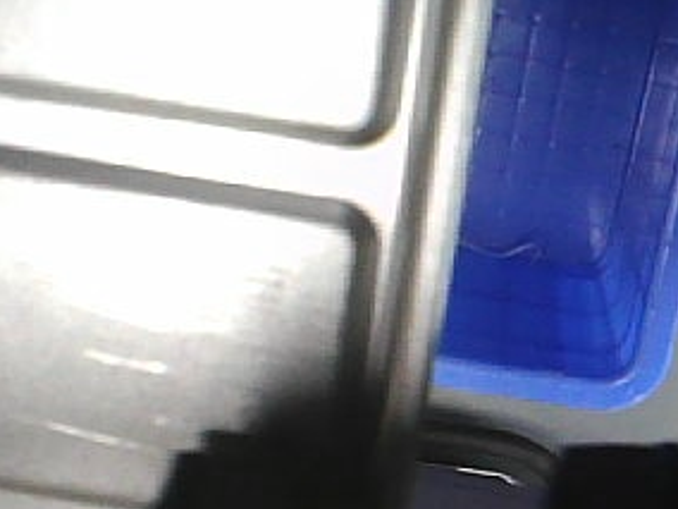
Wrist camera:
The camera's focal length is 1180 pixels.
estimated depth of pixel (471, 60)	102 mm
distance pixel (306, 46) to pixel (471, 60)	15 mm
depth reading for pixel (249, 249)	112 mm
